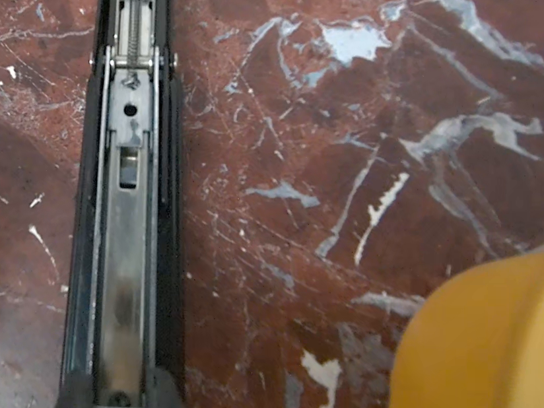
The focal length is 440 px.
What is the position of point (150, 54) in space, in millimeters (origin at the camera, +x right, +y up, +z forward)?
(-33, 39, 120)

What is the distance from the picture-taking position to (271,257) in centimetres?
14.9

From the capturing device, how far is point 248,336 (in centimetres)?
14.3

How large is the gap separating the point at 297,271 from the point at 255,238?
15 mm

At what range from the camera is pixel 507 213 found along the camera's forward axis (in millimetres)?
169

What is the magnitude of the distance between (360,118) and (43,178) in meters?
0.106

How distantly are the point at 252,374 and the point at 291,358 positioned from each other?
0.012m

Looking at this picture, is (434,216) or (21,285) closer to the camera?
(21,285)

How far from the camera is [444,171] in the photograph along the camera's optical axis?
0.547ft

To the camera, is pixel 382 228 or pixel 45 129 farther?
pixel 382 228

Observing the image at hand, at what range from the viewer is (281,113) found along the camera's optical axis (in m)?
0.157

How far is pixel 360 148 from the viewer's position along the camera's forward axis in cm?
16.2

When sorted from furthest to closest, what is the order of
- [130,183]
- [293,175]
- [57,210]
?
1. [293,175]
2. [57,210]
3. [130,183]

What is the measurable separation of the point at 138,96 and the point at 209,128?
3.8 centimetres

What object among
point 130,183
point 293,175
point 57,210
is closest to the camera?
point 130,183

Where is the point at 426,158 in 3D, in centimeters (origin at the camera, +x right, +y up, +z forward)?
(4.5, 1.5, 16.6)

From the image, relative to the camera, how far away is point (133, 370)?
0.342ft

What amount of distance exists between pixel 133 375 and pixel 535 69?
158mm

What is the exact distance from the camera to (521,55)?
180 millimetres

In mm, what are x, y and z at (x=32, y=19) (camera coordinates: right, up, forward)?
(-85, 63, 141)

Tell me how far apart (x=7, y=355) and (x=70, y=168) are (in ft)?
0.187

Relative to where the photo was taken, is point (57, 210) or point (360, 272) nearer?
point (57, 210)

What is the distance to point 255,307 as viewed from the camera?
145 millimetres
